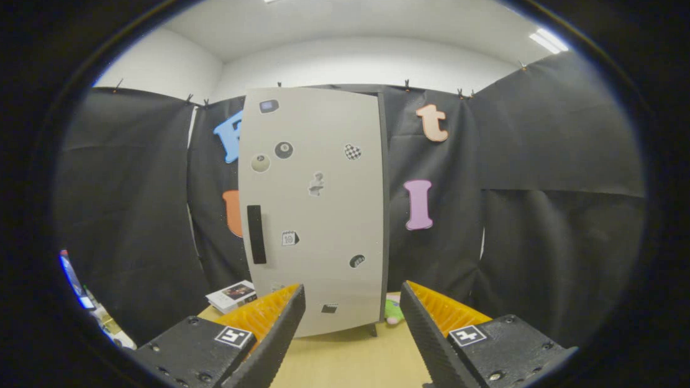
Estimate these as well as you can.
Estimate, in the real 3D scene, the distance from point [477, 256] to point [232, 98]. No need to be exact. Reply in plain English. I'd say 200cm.
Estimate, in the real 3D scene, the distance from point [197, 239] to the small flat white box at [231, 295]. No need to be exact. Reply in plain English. I'd say 57cm.
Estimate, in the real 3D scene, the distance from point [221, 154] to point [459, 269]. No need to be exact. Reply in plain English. I'd say 165cm.
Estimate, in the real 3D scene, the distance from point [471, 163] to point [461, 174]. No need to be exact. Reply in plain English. I'd say 10cm.
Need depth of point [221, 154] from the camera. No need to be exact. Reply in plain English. Estimated at 104cm.
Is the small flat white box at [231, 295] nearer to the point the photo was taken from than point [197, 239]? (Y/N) Y
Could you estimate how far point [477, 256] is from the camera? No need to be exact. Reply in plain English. It's roughly 95cm from the lens.
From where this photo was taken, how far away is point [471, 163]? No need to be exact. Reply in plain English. Looks like 98cm.
